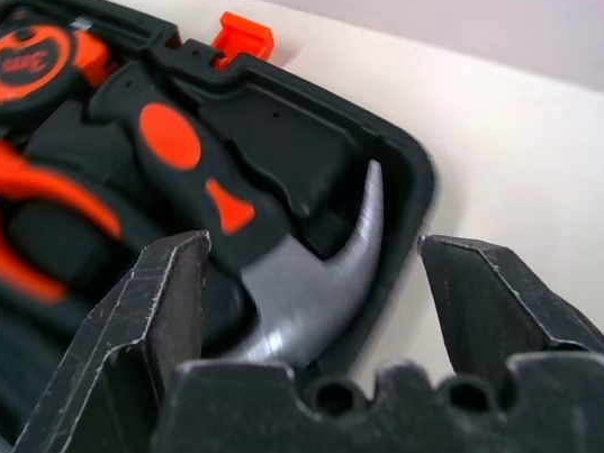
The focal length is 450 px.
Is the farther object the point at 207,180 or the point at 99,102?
the point at 99,102

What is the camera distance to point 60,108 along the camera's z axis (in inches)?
7.58

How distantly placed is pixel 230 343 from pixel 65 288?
64 mm

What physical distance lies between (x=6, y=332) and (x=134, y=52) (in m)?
0.132

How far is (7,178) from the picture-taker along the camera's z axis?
7.03 inches

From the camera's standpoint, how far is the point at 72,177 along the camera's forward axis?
0.175 m

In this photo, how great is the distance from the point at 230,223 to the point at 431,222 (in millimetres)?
78

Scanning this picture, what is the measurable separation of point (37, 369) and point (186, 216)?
2.88 inches

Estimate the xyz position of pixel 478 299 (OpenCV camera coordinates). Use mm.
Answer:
(31, 13, 80)

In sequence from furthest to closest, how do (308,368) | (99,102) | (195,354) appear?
1. (99,102)
2. (308,368)
3. (195,354)

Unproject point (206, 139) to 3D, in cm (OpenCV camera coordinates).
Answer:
(-3.9, -3.5, 18.0)

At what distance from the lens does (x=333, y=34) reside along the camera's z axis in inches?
8.56

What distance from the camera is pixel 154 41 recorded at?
20.0 centimetres

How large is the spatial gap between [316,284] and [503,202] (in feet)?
0.273

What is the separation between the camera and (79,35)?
8.36 inches

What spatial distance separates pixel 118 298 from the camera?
0.067 metres

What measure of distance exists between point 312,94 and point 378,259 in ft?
0.239

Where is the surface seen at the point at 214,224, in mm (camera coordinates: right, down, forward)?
(-32, -1, 161)

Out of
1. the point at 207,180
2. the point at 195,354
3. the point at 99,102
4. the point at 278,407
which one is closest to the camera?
the point at 278,407

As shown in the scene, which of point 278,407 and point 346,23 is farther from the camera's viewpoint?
point 346,23

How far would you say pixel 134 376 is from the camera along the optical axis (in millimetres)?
60

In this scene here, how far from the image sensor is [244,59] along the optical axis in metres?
0.192

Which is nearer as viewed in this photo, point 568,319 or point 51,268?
point 568,319
